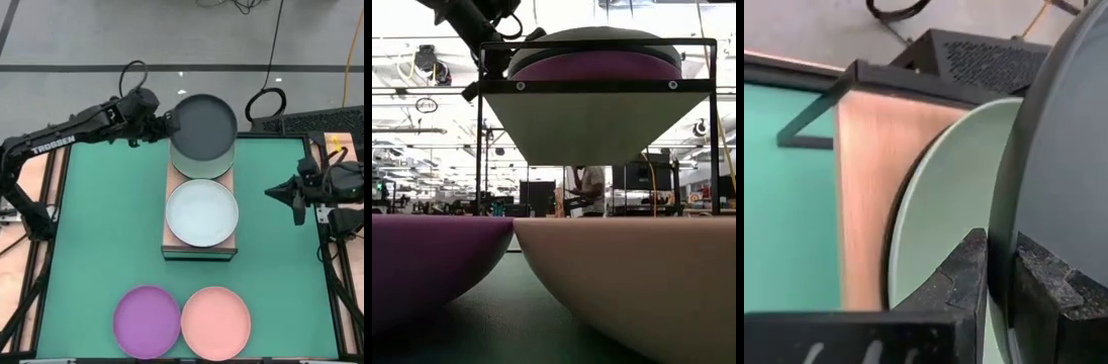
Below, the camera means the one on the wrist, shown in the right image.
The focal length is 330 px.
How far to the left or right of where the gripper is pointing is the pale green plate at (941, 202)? 2.5 centimeters to the left.
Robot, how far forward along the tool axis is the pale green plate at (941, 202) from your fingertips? 8.7 centimeters.
